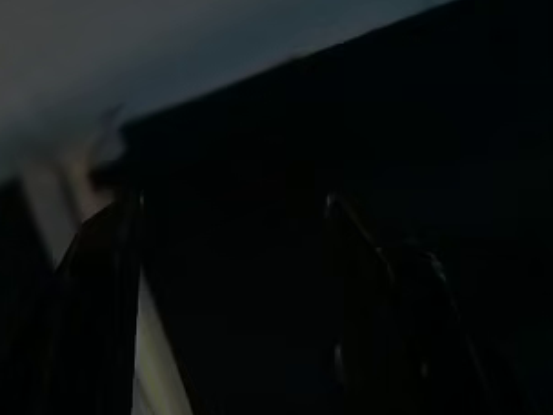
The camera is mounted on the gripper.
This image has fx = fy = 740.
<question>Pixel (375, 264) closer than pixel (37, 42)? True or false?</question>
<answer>true</answer>
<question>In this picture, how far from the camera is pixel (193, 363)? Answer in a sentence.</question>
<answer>It's roughly 67.0cm from the lens.</answer>
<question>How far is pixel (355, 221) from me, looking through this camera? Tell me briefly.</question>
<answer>About 10.3cm.</answer>
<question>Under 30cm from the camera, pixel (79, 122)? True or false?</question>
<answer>false</answer>
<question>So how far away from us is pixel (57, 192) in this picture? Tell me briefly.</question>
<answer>About 67.3cm from the camera.</answer>
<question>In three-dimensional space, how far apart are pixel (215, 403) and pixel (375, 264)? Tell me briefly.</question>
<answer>About 60.3cm apart.</answer>
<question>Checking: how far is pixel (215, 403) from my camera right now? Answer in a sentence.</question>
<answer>It's about 67.1cm away.</answer>
